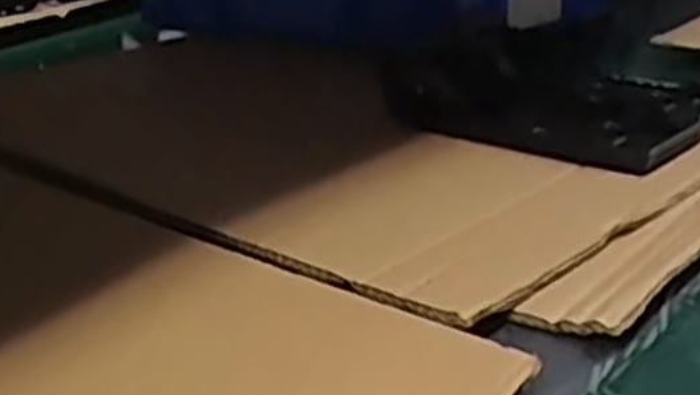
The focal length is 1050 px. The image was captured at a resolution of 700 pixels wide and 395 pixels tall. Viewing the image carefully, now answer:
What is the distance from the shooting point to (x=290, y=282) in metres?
0.513

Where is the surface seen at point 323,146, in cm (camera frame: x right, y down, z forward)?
(-1.8, -3.5, 72.4)

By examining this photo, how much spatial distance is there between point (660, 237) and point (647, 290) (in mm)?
71

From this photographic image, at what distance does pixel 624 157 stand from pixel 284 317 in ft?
0.846

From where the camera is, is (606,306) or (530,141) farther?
(530,141)

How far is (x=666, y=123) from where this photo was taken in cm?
68.5

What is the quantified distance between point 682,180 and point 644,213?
56 millimetres

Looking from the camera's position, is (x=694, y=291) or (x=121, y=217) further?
(x=121, y=217)

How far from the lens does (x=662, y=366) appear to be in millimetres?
448

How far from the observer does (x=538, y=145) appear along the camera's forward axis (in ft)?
2.187

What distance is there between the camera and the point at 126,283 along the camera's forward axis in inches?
21.32

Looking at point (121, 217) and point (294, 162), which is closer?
point (121, 217)

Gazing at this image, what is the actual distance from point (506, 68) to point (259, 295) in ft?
1.186

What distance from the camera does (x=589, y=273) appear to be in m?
0.499

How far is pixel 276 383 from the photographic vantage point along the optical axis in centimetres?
44.7

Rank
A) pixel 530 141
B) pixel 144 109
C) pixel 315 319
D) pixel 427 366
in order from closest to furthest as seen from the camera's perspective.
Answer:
1. pixel 427 366
2. pixel 315 319
3. pixel 530 141
4. pixel 144 109

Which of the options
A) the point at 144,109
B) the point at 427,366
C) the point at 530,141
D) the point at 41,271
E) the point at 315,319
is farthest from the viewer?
the point at 144,109

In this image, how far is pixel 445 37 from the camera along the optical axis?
0.783 metres

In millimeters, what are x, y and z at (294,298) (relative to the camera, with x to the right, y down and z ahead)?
(-26, 48, 499)

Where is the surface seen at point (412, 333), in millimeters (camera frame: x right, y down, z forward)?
(27, 59, 460)

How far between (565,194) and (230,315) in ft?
0.717

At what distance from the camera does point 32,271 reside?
0.596 meters

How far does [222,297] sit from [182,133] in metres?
0.318
